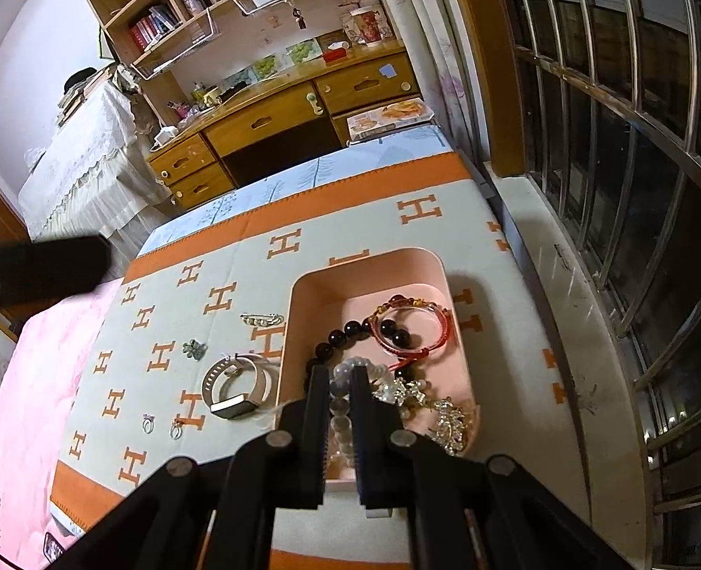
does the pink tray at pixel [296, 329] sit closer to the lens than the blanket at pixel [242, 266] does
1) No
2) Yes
2) Yes
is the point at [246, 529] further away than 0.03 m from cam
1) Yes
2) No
1) Yes
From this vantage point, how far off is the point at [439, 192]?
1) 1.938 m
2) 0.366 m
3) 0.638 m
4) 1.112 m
2) 0.366 m
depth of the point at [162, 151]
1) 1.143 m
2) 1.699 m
1) 1.143 m
